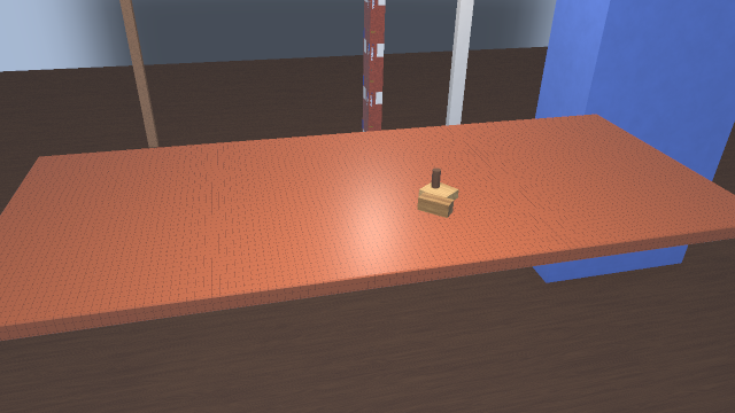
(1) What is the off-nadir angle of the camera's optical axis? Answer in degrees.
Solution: 60 deg
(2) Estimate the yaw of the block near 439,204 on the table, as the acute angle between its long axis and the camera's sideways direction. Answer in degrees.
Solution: 29 deg
